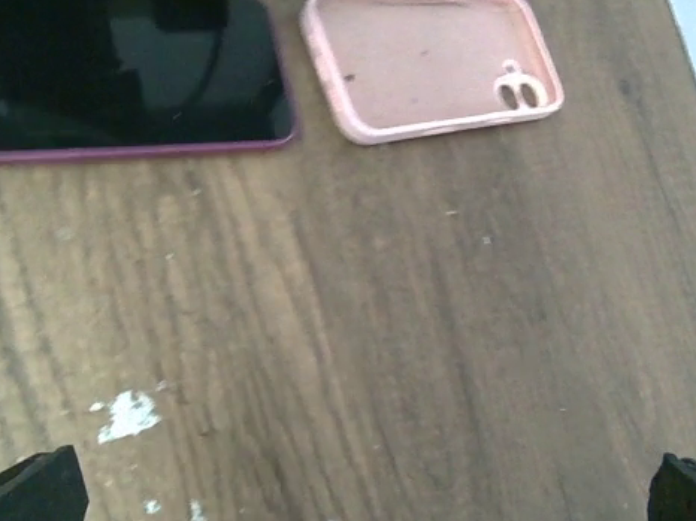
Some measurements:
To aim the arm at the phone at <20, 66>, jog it 0.125 m left and 0.055 m up.
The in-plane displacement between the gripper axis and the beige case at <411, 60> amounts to 0.018 m right and 0.049 m up.
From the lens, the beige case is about 0.297 m away.
